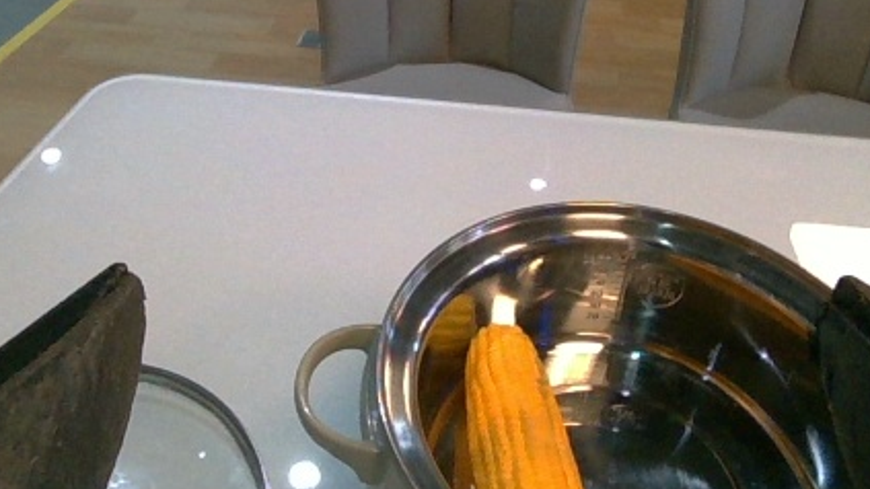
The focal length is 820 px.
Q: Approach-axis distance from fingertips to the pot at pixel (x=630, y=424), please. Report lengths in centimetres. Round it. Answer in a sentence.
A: The along-axis distance from the fingertips to the pot at pixel (x=630, y=424) works out to 23 cm.
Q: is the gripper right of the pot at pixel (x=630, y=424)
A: No.
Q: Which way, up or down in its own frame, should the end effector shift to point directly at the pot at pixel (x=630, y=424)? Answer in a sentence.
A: In the gripper's own frame, the vertical direction toward the pot at pixel (x=630, y=424) is down.
